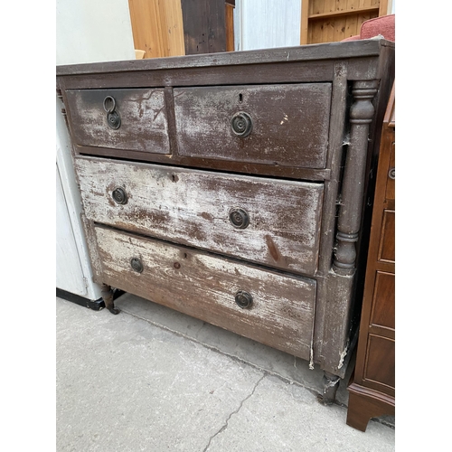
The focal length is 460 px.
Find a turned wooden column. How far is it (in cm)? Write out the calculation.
Location: (354, 178)
Edges: (342, 274), (365, 82)
Apparent size = sqrt((365 - 342)^2 + (274 - 82)^2) = 193 px
True size: about 58.0 cm
Depth = focal length * true size / apparent size = 460 * 58.0 / 193 = 138.2 cm
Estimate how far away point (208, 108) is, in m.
1.515
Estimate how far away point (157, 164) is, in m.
1.736
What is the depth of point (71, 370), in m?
1.898
